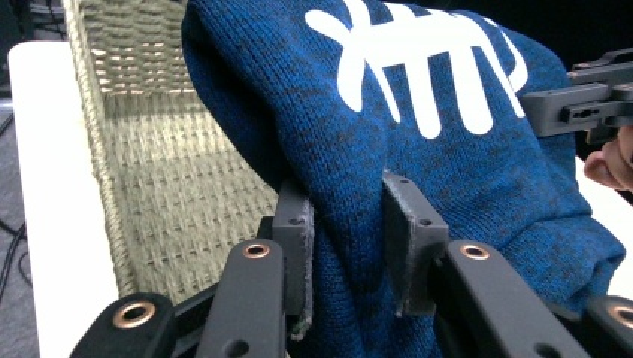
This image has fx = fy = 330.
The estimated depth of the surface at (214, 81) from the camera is 0.099 m.
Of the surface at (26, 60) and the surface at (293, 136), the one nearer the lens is the surface at (293, 136).
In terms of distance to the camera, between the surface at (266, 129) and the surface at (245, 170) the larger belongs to the surface at (245, 170).
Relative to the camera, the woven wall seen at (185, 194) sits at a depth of 0.294 m.
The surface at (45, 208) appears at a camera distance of 0.254 m.
